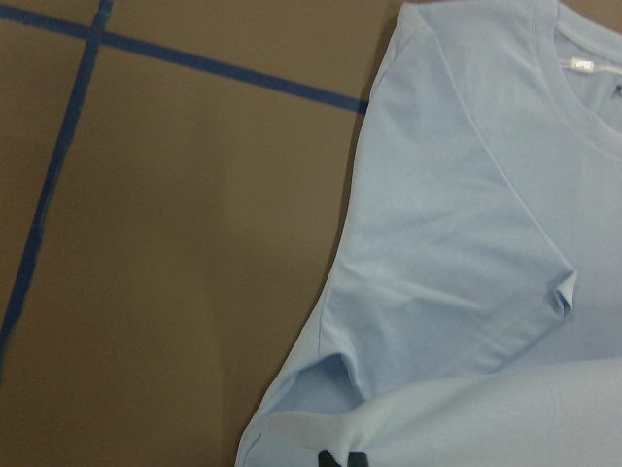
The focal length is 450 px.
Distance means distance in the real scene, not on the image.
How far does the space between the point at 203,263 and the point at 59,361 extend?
11.2 centimetres

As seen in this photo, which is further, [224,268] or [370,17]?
[370,17]

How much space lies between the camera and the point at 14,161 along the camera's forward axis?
0.30 m

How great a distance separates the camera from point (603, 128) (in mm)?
348

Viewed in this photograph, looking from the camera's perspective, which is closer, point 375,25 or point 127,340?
point 127,340

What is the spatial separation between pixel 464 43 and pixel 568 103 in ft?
0.30

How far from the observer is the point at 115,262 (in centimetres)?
30.5

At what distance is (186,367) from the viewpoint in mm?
303

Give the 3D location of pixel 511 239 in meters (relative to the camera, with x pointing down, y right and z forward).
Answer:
(0.003, 0.147, 0.333)

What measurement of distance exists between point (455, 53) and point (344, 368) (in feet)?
0.81

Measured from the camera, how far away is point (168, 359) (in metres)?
0.30

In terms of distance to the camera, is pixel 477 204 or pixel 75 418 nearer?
pixel 75 418

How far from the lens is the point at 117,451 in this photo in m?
0.29

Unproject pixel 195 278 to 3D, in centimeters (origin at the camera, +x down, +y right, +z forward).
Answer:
(2.9, -7.9, 30.9)

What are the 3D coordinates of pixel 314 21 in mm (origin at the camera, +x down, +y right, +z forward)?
(-159, 2, 335)

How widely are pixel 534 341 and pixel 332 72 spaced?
24.5 cm

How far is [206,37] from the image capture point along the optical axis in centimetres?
32.6

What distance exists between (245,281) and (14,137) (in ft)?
0.61

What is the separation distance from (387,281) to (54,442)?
24.3 centimetres

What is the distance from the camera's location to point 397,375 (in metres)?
0.32

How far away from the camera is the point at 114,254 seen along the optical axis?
1.001 feet
